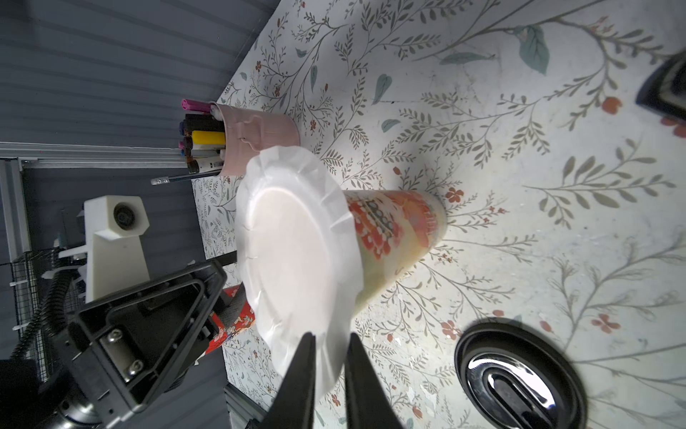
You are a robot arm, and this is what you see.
How far must the fingertips go to be at the black lid at column 522, row 386 (millimeters)? A rough figure will do. Tell me briefly.
Answer:
I estimate 195 millimeters.
In the direction the gripper is pointing, how far off is the pink pen holder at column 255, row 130 (millimeters)? A rough figure will do. Tell me briefly.
Answer:
273 millimeters.
State the lateral offset of the pink pen holder with respect to the gripper tips. Report lengths in millimeters. A rough figure will do. Tell me briefly.
Answer:
It comes to 107 millimeters to the left.
Should the arm shift up or down, in the image from its camera, to be aimed at the pink pen holder? Tell me briefly.
Answer:
Move the hand up.
